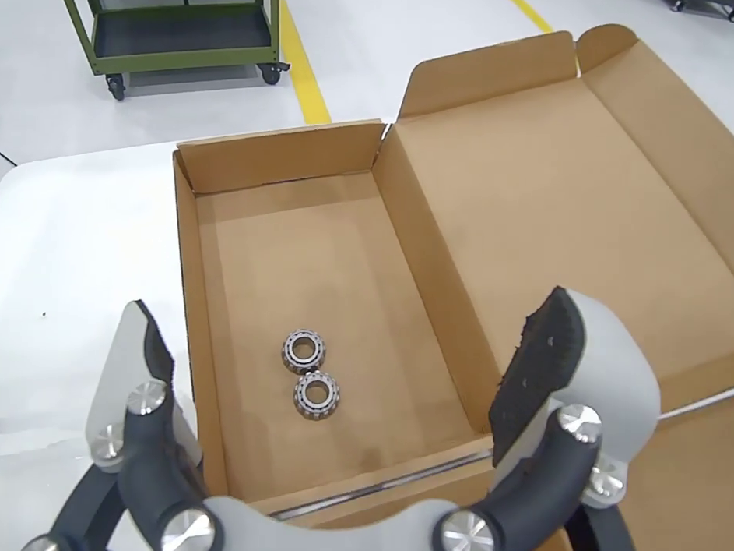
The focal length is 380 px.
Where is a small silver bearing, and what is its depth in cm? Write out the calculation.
Pixel: (317, 391)
Endpoints: (317, 371), (317, 419)
Size in pixels = 419 − 371 = 48 px
Physical size ≈ 3.7 cm
Depth = focal length × physical size / size in pixels = 380 × 3.7 / 48 = 29.3 cm
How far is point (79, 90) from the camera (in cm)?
128.7
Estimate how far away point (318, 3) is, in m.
1.731
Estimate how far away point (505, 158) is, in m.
0.339
